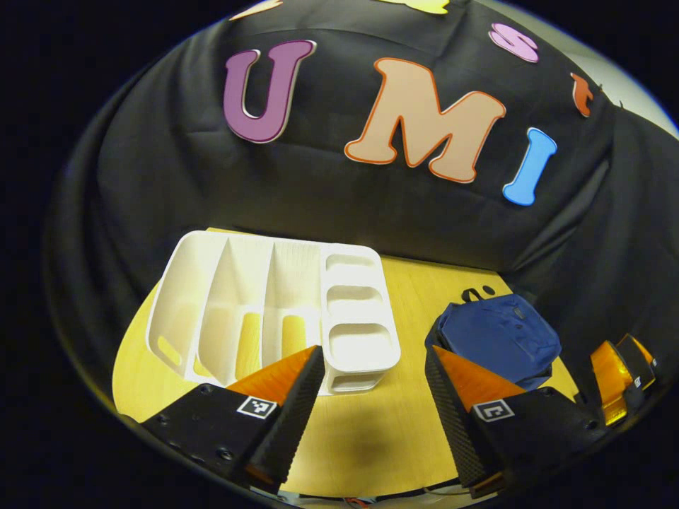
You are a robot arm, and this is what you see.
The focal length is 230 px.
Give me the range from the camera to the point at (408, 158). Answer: 44.6 centimeters
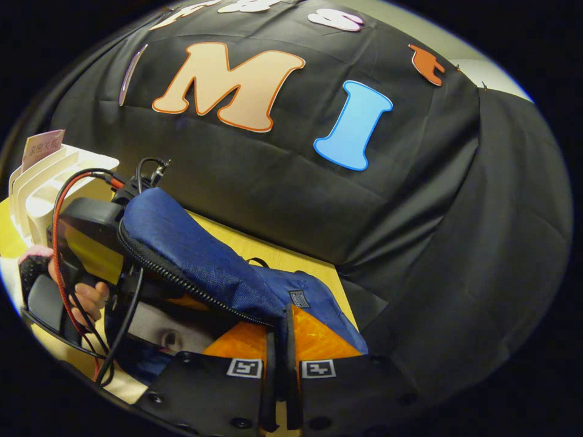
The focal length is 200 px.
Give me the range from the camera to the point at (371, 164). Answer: 48.1 centimeters
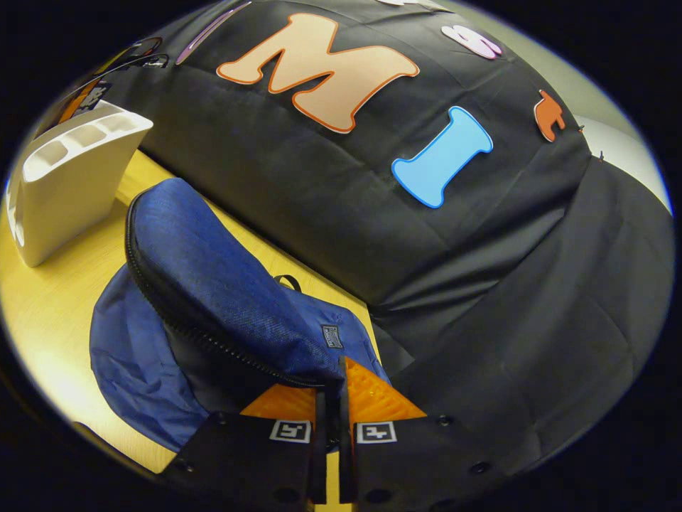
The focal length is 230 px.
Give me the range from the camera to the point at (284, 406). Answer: 8.2 centimeters
